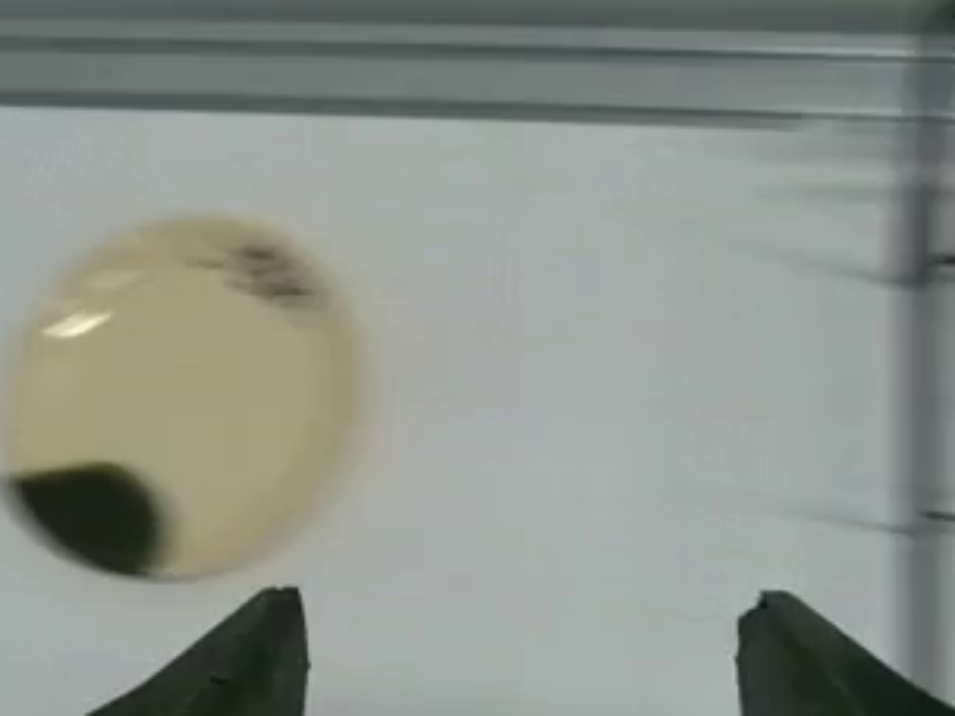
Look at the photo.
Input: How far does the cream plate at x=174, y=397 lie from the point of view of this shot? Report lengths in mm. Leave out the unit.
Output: 491
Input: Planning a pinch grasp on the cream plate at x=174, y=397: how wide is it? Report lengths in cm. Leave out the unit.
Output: 14.7
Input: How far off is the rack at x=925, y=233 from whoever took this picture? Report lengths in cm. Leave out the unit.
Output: 48.0
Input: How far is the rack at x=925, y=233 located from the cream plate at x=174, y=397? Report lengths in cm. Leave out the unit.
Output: 30.2
